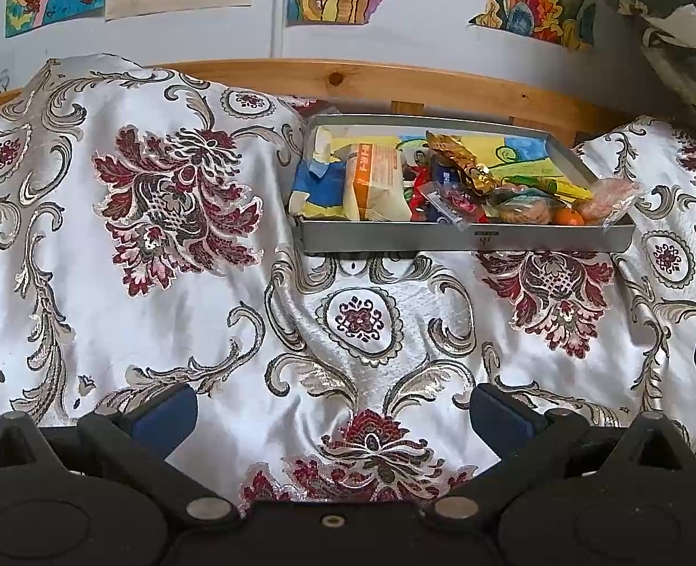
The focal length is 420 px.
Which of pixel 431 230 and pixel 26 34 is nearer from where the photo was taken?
pixel 431 230

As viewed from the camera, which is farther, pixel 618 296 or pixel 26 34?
pixel 26 34

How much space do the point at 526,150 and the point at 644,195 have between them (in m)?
0.186

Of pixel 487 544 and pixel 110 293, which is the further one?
pixel 110 293

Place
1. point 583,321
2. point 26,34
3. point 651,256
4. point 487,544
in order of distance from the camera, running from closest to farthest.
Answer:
1. point 487,544
2. point 583,321
3. point 651,256
4. point 26,34

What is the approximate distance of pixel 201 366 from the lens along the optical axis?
27.0 cm

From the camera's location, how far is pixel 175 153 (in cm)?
34.4

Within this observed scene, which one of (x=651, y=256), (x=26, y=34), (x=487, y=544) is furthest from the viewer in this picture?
(x=26, y=34)

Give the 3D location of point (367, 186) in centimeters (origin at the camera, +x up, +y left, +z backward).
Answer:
(8.4, -1.7, -36.1)

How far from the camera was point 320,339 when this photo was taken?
0.964 ft

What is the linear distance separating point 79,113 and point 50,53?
0.435 metres

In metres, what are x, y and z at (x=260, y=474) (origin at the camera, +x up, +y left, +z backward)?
(-0.110, 0.050, -0.222)

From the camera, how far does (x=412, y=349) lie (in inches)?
11.91

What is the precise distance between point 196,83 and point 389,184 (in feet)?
0.835

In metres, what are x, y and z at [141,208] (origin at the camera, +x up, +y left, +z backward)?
(0.059, 0.161, -0.298)

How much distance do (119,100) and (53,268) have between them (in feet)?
0.627

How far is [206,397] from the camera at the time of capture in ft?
0.838

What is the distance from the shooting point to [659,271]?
1.204 ft

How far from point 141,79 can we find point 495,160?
0.447 m

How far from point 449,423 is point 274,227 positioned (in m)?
0.207

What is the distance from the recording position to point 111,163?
305 millimetres

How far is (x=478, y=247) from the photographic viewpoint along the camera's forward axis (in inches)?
14.98

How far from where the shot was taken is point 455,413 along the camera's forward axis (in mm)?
279
